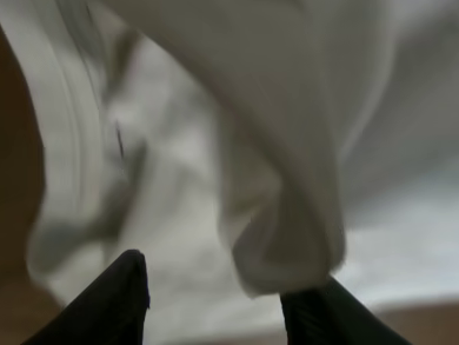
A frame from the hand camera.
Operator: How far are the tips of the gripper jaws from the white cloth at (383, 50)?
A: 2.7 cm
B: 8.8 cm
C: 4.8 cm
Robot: B
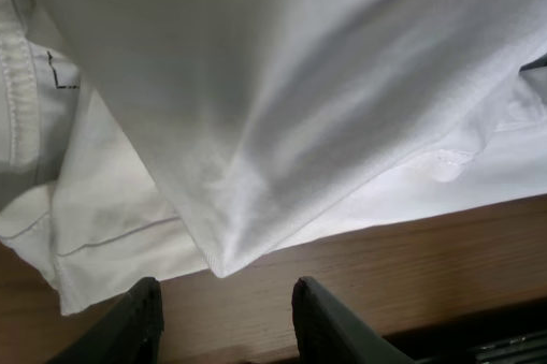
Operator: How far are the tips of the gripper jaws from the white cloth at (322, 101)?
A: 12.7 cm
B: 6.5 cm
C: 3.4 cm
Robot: B
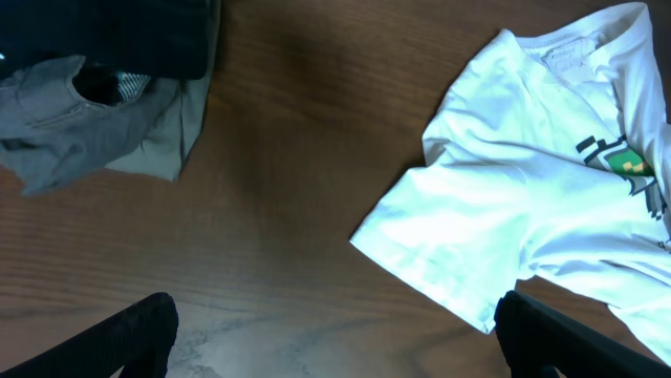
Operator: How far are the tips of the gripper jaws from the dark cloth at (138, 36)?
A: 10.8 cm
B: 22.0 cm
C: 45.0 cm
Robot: B
